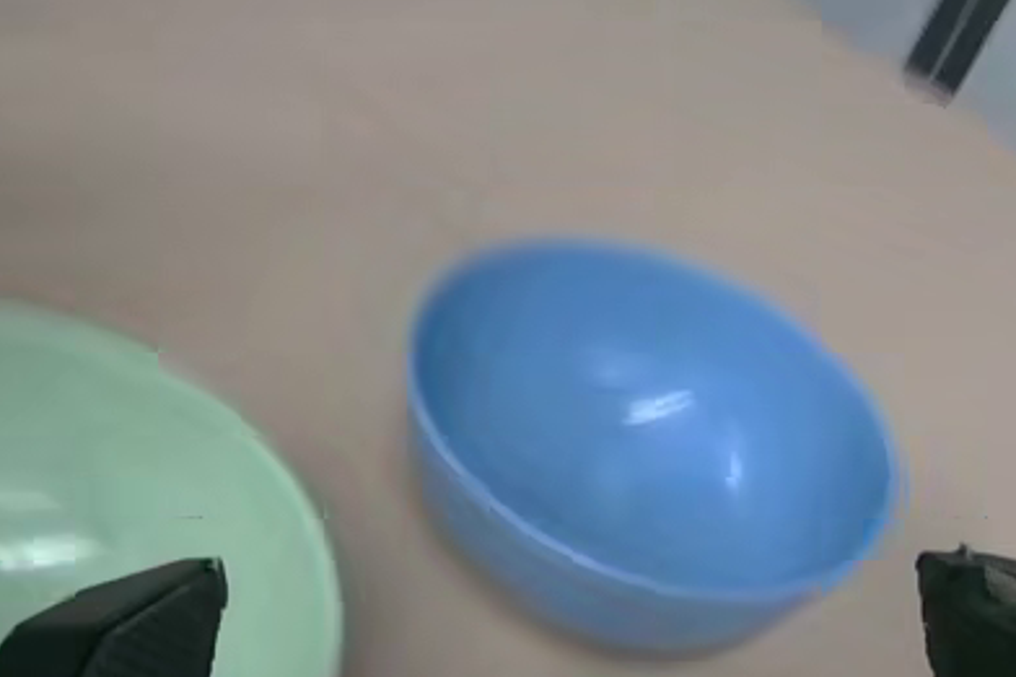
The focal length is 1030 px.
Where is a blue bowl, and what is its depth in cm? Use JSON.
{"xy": [659, 439], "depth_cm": 32.0}
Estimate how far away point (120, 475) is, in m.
0.237
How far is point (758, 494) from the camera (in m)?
0.314
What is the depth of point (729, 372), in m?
0.329
